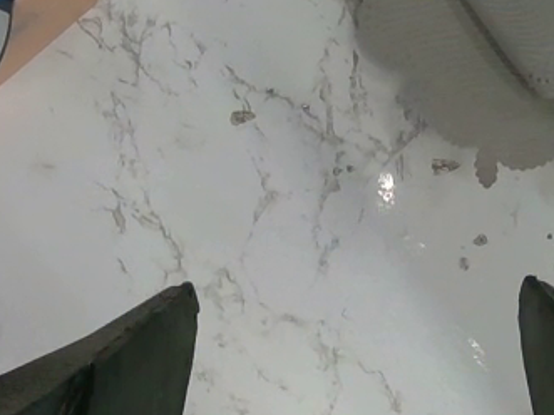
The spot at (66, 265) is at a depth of 12.1 inches.
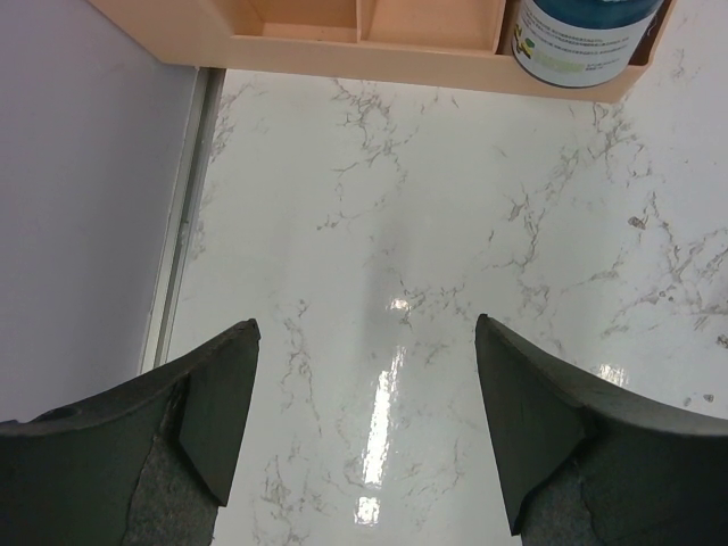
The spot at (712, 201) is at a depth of 10.4 inches.
